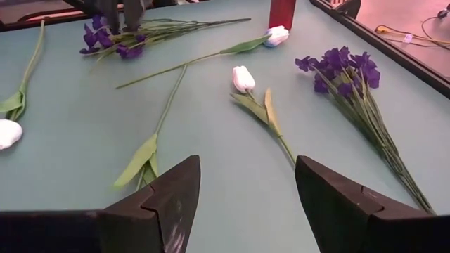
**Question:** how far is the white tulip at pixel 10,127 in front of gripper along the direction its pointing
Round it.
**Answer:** Something like 19cm.

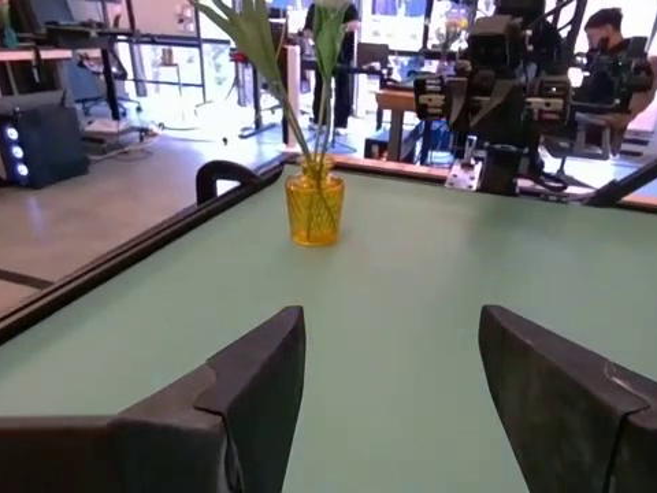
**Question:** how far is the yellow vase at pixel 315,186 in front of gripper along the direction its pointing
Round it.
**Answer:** Something like 41cm.

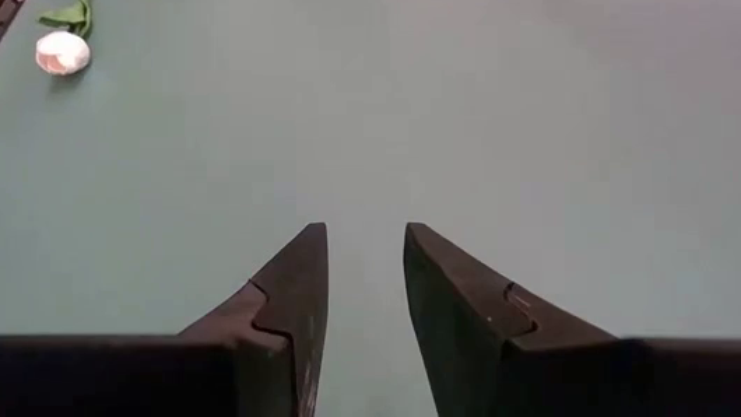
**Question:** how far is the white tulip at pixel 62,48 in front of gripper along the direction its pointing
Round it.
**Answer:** Something like 27cm.

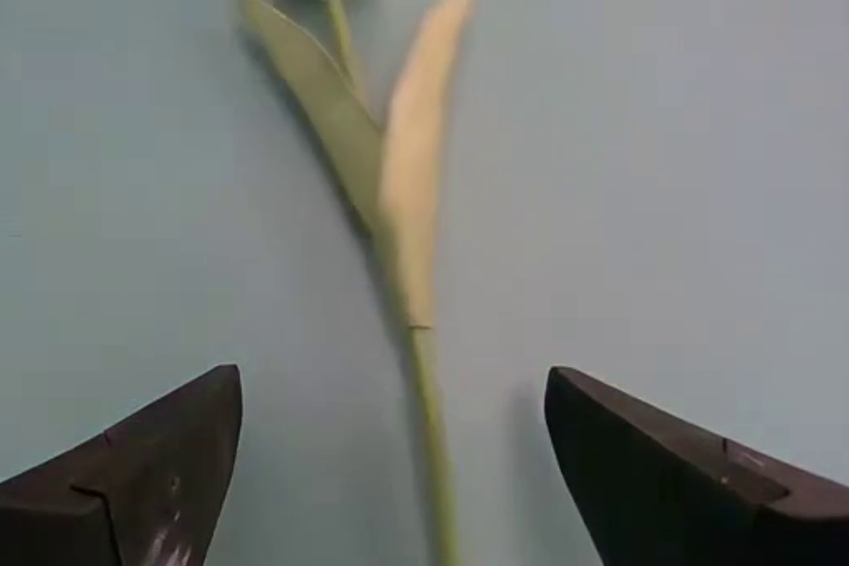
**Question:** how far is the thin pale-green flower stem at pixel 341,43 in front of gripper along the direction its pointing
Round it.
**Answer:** Something like 7cm.

